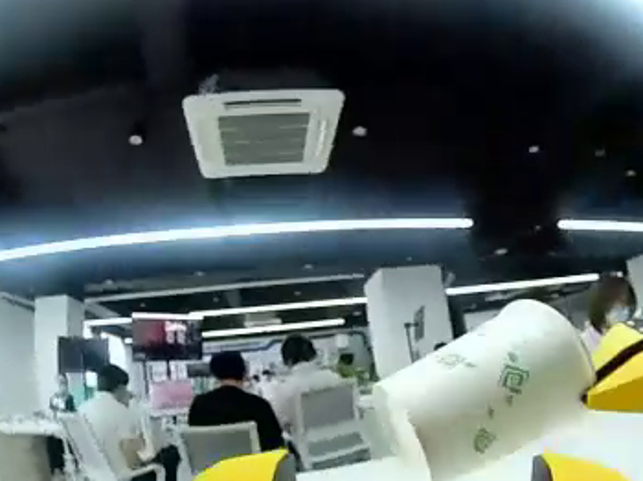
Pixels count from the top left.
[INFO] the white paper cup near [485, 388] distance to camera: 0.13m
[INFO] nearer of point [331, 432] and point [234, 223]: Point [331, 432]
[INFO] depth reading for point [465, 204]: 3.93m
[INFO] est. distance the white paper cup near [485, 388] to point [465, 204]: 4.10m
